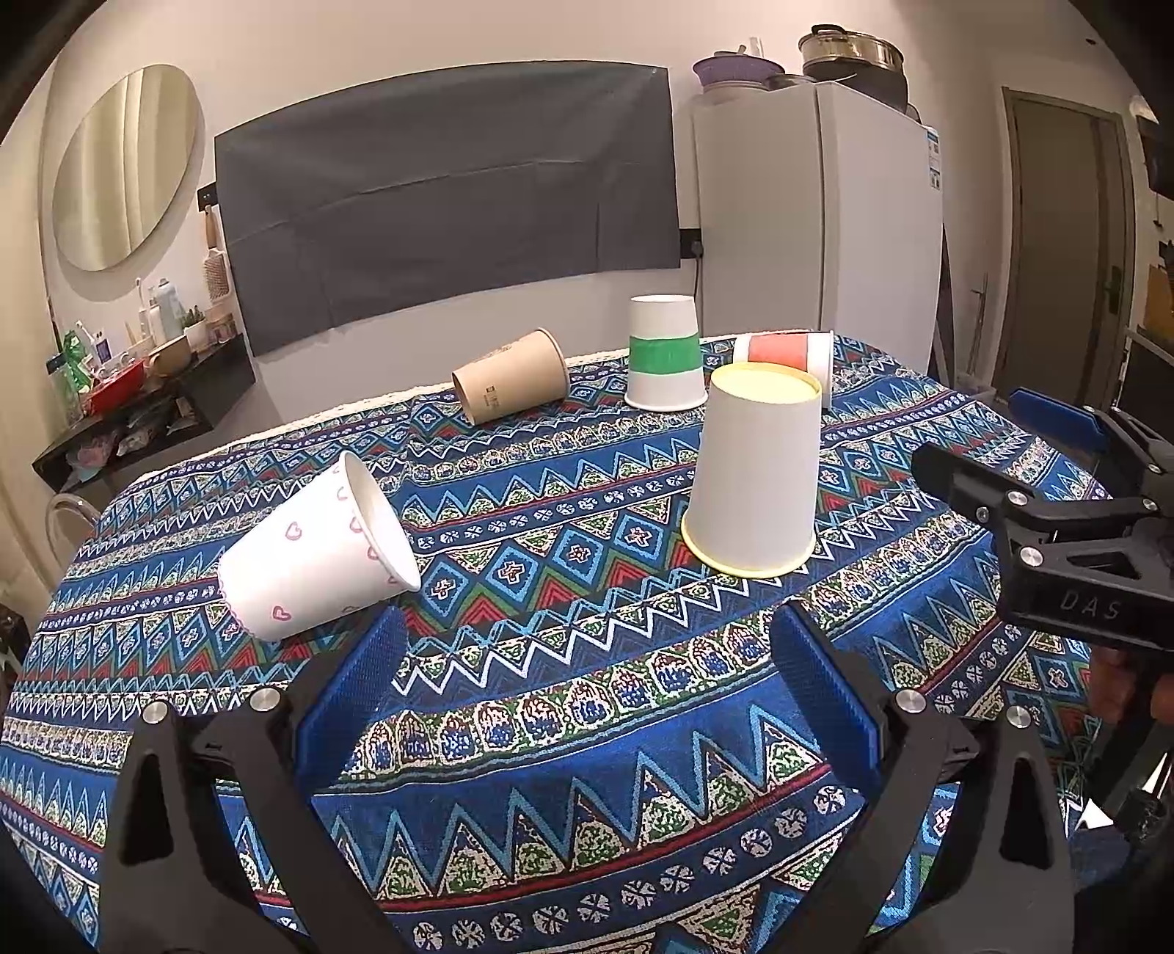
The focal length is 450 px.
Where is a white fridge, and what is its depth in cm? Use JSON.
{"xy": [817, 183], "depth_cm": 68.1}
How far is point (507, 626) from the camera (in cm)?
20.2
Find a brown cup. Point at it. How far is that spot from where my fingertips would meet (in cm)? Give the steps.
Where the fingertips would meet: at (583, 596), depth ~ 13.1 cm
Brown cup: at (519, 376), depth ~ 36.4 cm
Ahead = object depth - fingertip depth = 36.4 - 13.1 = 23.3 cm
Right of the fingertips ~ -5.3 cm
Down from the fingertips ~ -12.0 cm
Distance = sqrt(ahead**2 + right**2 + down**2) = sqrt(23.3**2 + (-5.3)**2 + (-12.0)**2) = 26.7 cm
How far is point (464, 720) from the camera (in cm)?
16.0
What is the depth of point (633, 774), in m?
0.137
